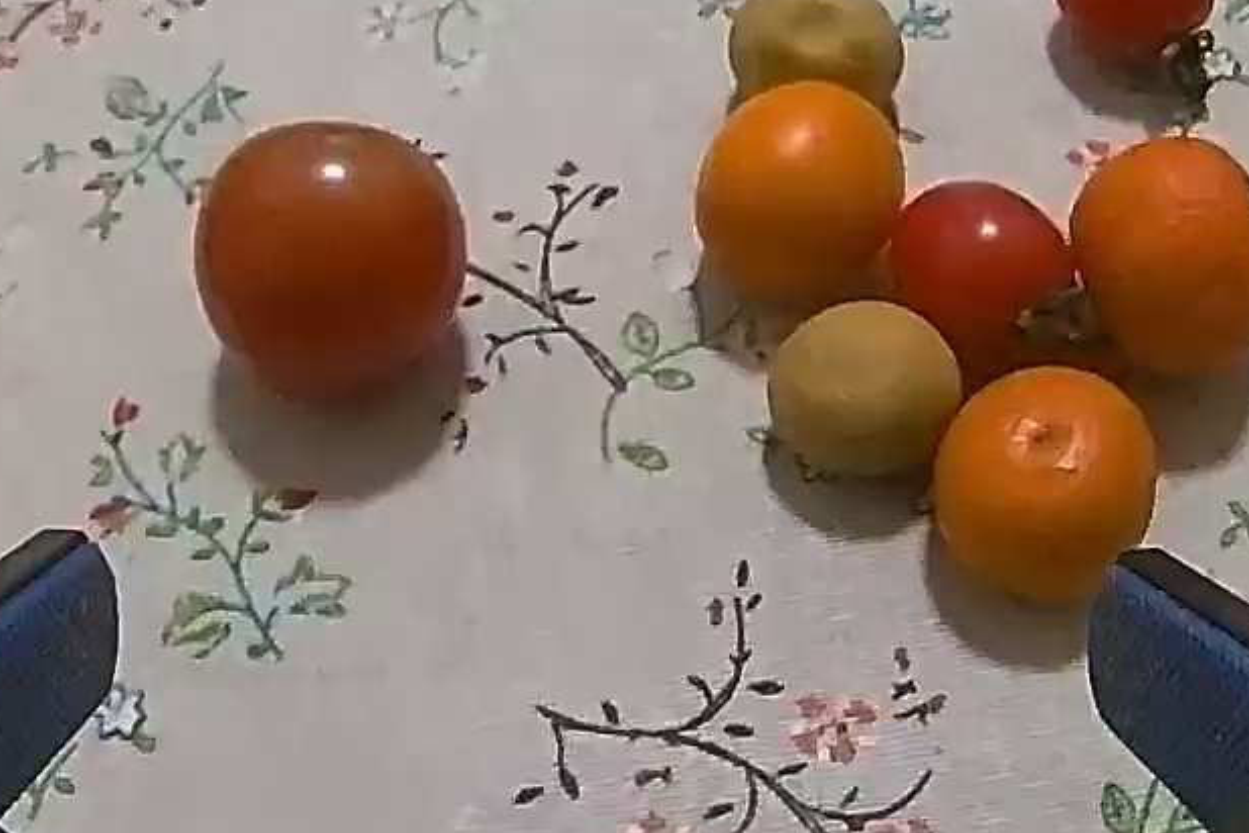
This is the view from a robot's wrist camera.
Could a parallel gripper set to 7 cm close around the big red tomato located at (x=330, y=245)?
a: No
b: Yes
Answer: b
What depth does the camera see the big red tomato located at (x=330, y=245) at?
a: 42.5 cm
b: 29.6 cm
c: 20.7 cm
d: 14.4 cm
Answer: c
